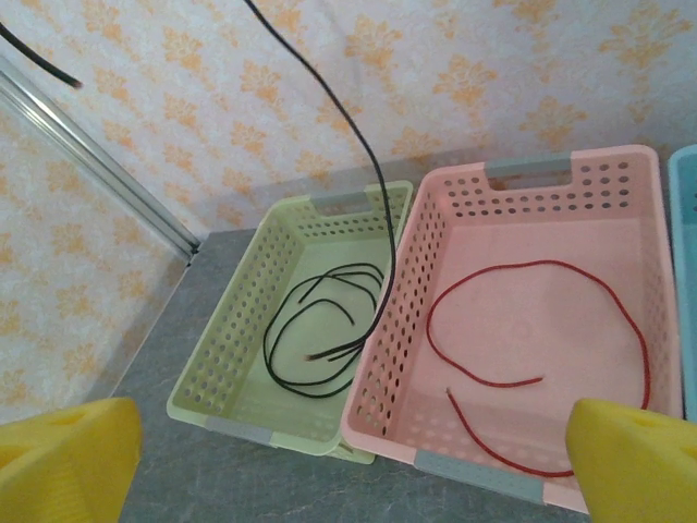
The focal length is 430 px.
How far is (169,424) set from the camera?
20.67 inches

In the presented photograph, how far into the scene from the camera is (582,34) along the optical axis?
13.46 inches

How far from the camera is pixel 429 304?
17.78 inches

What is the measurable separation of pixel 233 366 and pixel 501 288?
0.310 meters

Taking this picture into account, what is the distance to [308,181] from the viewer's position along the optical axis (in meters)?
0.584

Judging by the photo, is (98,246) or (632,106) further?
(98,246)

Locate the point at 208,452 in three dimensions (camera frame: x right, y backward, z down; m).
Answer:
(-0.161, -0.471, 0.217)

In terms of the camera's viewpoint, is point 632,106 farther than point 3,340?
No

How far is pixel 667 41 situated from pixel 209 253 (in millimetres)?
653

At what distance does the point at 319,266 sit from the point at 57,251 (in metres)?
0.402

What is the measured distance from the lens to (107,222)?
69.4cm

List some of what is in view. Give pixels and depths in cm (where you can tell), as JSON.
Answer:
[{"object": "green basket", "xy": [234, 360], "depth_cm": 49.5}, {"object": "red cable", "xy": [545, 262]}, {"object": "pink basket", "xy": [523, 218], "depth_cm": 45.9}]

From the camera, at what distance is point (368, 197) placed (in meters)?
0.503

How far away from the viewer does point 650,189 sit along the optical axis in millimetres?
339

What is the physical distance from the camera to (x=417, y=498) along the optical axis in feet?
1.139

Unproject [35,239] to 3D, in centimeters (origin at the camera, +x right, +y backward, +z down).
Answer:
(-45.7, -60.6, -2.7)

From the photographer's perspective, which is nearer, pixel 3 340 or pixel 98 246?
pixel 3 340

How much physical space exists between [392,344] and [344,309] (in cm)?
12.5
